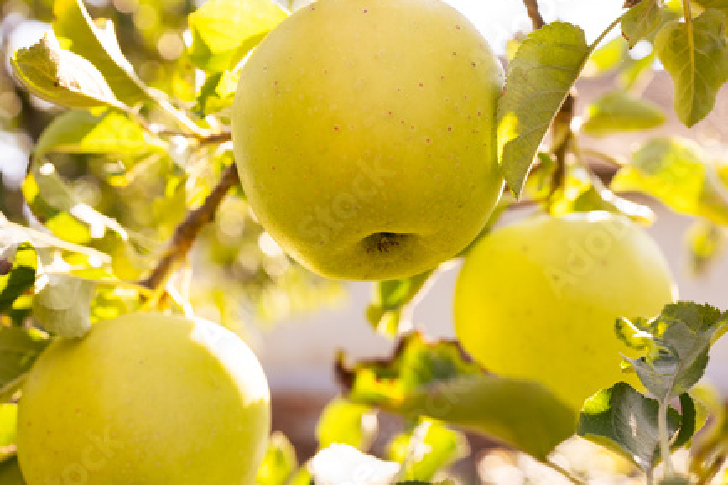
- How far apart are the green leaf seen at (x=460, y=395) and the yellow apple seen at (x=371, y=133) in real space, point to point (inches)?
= 3.1
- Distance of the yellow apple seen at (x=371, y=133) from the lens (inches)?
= 12.2
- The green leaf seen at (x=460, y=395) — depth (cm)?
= 33.4
